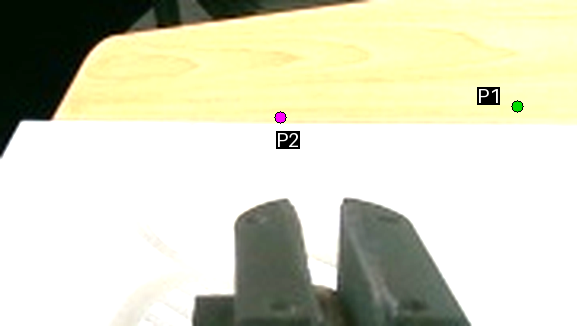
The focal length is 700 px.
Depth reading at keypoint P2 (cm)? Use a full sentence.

Keypoint P2 has a depth from the camera of 41.1 cm.

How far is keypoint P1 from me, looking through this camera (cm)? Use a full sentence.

Keypoint P1 sits 32.3 cm from the camera.

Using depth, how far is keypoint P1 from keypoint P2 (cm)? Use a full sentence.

The vector from keypoint P1 to keypoint P2 has a length of 13.9 cm.

